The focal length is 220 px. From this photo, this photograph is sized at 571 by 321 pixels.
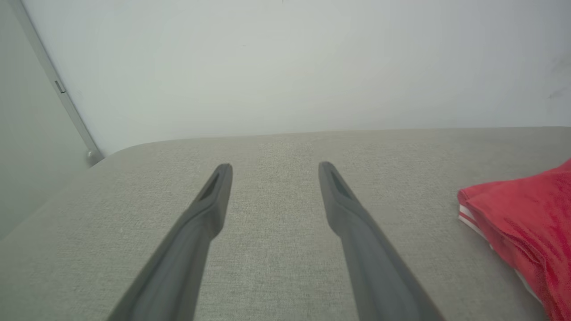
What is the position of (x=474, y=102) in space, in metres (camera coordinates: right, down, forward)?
(0.520, -0.141, 0.586)

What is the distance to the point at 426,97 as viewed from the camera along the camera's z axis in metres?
0.59

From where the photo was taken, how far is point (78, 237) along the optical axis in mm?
246

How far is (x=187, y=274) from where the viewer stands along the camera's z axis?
0.205ft

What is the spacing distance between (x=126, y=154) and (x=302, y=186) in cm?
37.9

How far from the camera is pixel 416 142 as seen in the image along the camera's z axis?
0.38 metres

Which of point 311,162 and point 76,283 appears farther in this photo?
point 311,162

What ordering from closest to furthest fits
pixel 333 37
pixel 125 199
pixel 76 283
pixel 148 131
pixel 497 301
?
pixel 497 301 → pixel 76 283 → pixel 125 199 → pixel 333 37 → pixel 148 131

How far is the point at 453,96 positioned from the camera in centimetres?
58.2

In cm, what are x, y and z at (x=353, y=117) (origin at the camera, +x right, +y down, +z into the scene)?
(19.2, -10.1, 62.5)

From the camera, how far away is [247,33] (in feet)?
1.73

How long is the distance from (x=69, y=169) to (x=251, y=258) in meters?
0.78

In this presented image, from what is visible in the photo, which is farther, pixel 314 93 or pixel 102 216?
pixel 314 93

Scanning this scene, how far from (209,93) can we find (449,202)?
1.940 ft

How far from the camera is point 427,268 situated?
0.628 feet

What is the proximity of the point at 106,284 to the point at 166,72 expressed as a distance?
54.8 centimetres

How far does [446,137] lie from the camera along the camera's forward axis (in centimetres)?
39.7

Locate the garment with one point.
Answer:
[526, 214]
